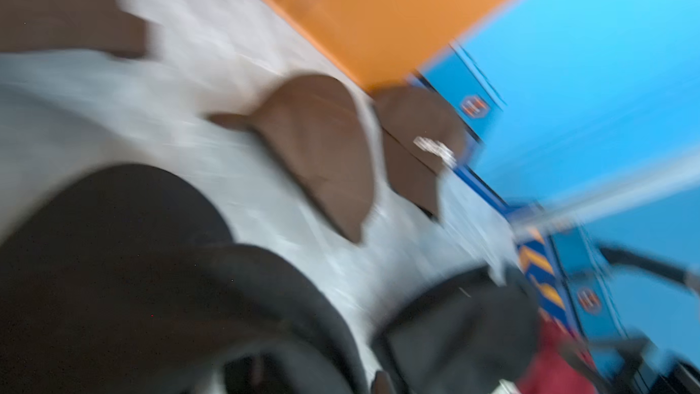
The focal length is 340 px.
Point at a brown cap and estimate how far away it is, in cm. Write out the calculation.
Pixel: (422, 124)
Endpoints: (413, 87), (438, 212)
Size in the image = sqrt((438 - 413)^2 + (212 - 87)^2) = 127 px
Physical size: about 20.2 cm
Distance = focal length * physical size / size in the image = 340 * 20.2 / 127 = 54.1 cm
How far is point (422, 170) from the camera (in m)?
0.543
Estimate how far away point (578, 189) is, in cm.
86.0
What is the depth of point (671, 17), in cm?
50.3
